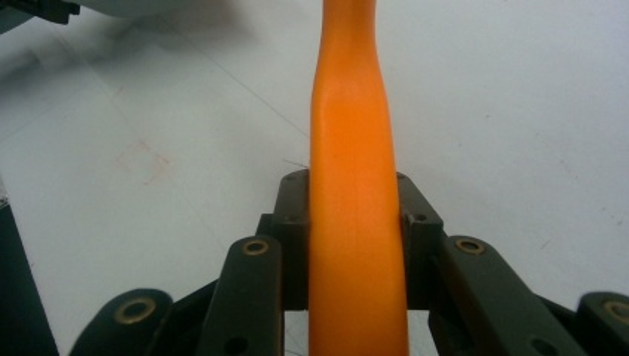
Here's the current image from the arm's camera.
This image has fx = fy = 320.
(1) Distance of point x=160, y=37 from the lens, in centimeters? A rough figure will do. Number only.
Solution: 33
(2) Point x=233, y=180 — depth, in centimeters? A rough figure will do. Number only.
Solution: 22
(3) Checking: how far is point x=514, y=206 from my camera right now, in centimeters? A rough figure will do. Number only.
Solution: 18
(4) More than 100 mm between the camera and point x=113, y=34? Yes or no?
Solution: Yes.
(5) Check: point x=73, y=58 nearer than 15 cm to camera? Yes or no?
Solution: No.
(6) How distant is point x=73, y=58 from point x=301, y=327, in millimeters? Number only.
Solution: 358
